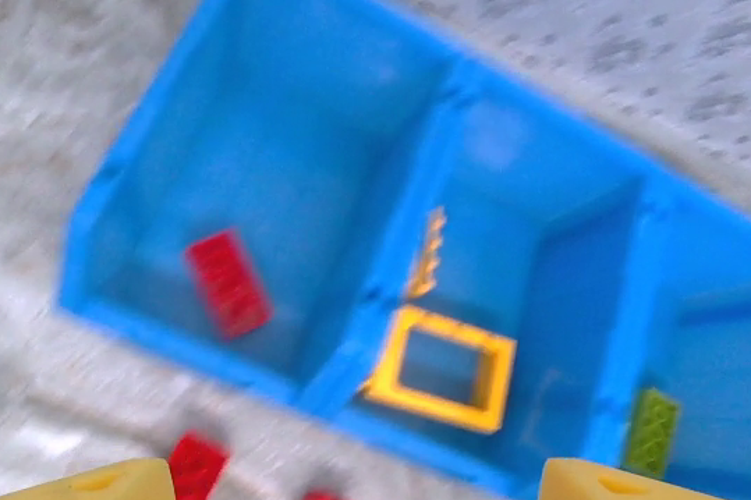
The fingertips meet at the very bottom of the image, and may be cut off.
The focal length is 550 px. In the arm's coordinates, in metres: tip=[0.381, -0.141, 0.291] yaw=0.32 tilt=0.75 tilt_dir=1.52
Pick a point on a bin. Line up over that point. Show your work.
Bin: pixel (174, 340)
Where the gripper would land: (216, 438)
Error right in the picture ≈ -0.030 m
Error up in the picture ≈ 0.055 m
Picture right, in the arm's axes = (cos(yaw), sin(yaw)) = (cos(0.32), sin(0.32)) = (0.949, 0.315)
Picture up, in the arm's axes = (-sin(yaw), cos(yaw)) = (-0.315, 0.949)
Move = error right * picture right + error up * picture up = -0.030 * (0.949, 0.315) + 0.055 * (-0.315, 0.949) = (-0.046, 0.043) m
Goal = tip + move = (0.381, -0.141) + (-0.046, 0.043) = (0.335, -0.098) m
Length of the move = sqrt((-0.046)^2 + 0.043^2) = 0.063 m
Already lined up (within 0.02 m)? 0.063 >= 0.02, so no
